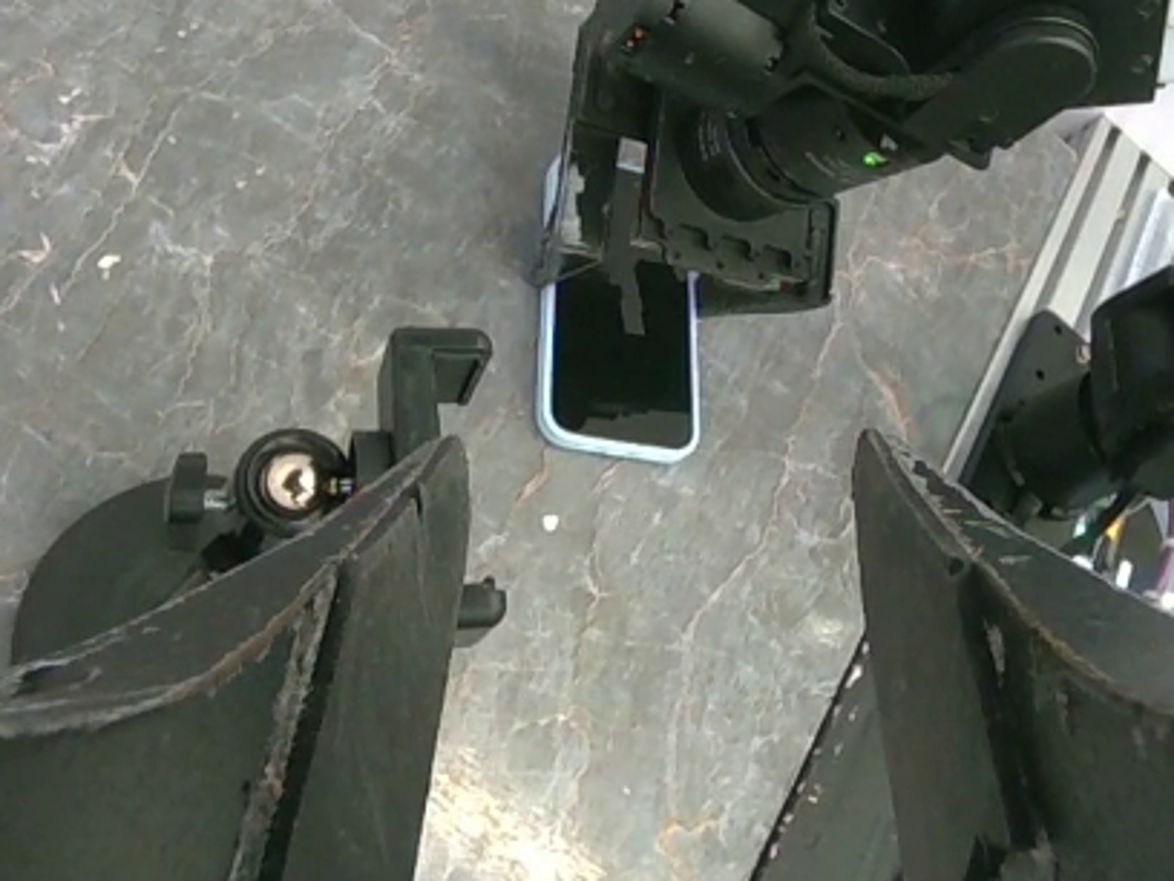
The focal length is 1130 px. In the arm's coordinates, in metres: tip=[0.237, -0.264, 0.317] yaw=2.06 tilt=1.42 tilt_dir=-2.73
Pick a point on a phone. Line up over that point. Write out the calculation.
Phone: at (614, 392)
Going straight down, the gripper lands at: (294, 771)
Offset right in the picture ≈ 0.111 m
Offset up in the picture ≈ 0.163 m
Picture right, in the arm's axes = (cos(yaw), sin(yaw)) = (cos(2.06), sin(2.06)) = (-0.470, 0.883)
Picture up, in the arm's axes = (-sin(yaw), cos(yaw)) = (-0.883, -0.470)
Move = offset right × picture right + offset up × picture up = 0.111 × (-0.470, 0.883) + 0.163 × (-0.883, -0.470) = (-0.196, 0.021) m
Goal = tip + move = (0.237, -0.264) + (-0.196, 0.021) = (0.041, -0.243) m
Length of the move = √((-0.196)² + 0.021²) = 0.197 m
Lined up before moving (within 0.02 m)? 0.197 ≥ 0.02, so no
